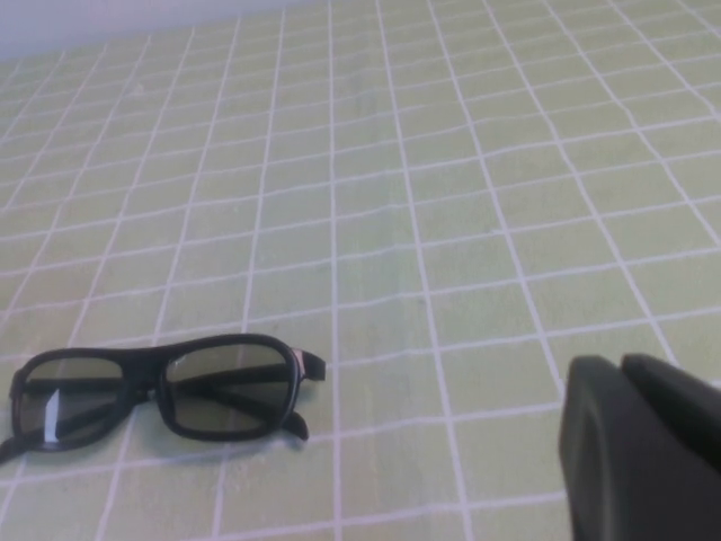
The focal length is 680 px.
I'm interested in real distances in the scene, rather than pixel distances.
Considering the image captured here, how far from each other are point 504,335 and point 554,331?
0.95 inches

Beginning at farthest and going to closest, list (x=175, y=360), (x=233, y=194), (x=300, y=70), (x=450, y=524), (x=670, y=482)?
(x=300, y=70), (x=233, y=194), (x=175, y=360), (x=450, y=524), (x=670, y=482)

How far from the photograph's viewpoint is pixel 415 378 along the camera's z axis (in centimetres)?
32.8

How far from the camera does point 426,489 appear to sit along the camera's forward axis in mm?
282

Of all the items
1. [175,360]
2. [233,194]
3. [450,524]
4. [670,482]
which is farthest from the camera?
[233,194]

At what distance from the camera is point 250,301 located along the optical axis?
391mm

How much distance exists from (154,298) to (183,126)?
23.2 centimetres

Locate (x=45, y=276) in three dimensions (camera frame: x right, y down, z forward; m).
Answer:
(-0.202, -0.005, 0.445)

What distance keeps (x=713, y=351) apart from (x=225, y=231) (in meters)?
0.29

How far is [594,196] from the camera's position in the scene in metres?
0.41

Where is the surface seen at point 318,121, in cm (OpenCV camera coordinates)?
(-3.2, -13.2, 55.0)

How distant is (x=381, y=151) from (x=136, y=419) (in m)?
0.26

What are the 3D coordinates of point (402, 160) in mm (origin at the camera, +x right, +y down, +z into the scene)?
(31, -88, 482)

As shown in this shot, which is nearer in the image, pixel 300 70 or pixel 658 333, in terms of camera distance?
pixel 658 333

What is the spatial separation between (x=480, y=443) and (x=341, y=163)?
26.0cm

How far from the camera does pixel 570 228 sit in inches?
15.49

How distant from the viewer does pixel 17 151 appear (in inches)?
23.88

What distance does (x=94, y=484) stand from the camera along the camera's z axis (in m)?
0.31

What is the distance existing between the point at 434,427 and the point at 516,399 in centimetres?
4.0

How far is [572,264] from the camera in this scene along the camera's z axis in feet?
1.22

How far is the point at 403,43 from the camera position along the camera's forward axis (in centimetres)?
63.6

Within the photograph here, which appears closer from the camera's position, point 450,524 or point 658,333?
point 450,524

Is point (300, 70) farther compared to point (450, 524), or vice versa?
point (300, 70)
